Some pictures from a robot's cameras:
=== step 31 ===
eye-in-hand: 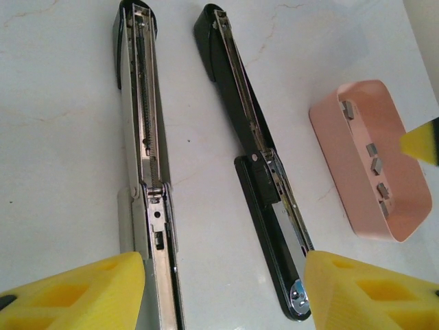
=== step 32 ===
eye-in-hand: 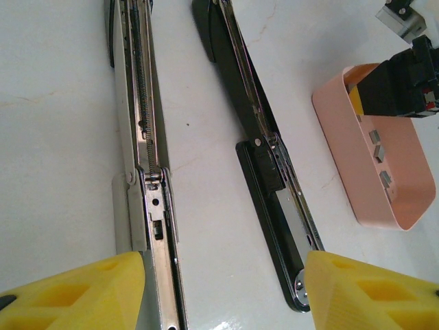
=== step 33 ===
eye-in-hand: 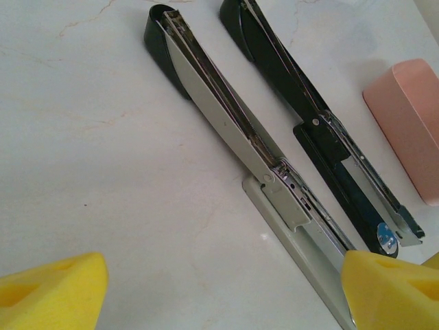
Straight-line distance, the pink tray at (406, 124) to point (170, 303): 313 millimetres.
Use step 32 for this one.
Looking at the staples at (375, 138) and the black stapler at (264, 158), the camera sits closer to the black stapler.
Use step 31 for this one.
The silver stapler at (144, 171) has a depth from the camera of 169 millimetres.
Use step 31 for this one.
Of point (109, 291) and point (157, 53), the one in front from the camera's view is point (109, 291).
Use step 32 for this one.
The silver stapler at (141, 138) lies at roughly 159 millimetres from the camera.
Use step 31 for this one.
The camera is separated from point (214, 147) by 233 millimetres.
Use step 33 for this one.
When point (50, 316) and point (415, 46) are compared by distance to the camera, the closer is point (50, 316).
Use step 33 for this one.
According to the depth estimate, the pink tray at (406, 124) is 306 millimetres from the camera.
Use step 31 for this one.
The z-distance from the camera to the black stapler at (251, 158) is 230 millimetres.
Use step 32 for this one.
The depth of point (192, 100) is 214 millimetres.
